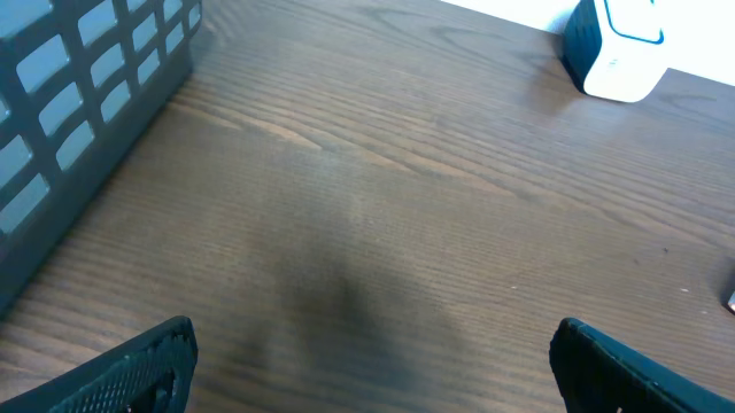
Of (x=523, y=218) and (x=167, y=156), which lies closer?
(x=167, y=156)

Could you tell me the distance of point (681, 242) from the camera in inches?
12.08

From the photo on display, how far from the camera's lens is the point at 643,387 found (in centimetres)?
6.4

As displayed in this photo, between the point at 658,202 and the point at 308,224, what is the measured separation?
31.6cm

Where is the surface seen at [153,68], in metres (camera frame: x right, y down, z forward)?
(-0.135, -0.087, 0.230)

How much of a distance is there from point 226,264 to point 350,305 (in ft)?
0.24

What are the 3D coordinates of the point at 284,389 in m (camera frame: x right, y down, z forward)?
(-0.042, 0.089, 0.180)

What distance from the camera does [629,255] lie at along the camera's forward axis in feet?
0.94

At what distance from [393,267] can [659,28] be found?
429 mm

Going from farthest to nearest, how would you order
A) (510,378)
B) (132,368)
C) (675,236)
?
(675,236)
(510,378)
(132,368)

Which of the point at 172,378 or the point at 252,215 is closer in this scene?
the point at 172,378

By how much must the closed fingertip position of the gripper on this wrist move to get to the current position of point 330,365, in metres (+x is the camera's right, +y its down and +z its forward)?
(-0.020, 0.048, 0.096)

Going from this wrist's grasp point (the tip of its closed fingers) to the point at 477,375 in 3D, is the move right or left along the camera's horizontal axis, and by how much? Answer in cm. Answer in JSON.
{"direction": "right", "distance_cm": 6.0}

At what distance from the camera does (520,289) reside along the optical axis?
0.803 ft

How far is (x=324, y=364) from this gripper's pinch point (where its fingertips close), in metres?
0.11

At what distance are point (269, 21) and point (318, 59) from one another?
0.08 meters

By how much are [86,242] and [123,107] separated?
0.08 metres

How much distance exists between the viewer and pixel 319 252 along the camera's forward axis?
0.23 metres

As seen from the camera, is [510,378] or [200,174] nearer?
[510,378]

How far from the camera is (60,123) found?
0.16 m

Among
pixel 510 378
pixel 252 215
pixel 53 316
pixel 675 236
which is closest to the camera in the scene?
pixel 53 316

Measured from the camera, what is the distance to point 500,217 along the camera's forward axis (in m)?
0.28

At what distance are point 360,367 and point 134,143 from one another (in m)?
0.21

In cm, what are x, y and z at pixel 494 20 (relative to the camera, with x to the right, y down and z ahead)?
(16.9, -25.5, 50.5)

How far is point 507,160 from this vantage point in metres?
0.33

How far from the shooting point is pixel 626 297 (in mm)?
260

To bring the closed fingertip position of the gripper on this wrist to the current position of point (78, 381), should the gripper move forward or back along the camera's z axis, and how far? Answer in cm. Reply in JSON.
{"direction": "back", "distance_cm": 3.4}
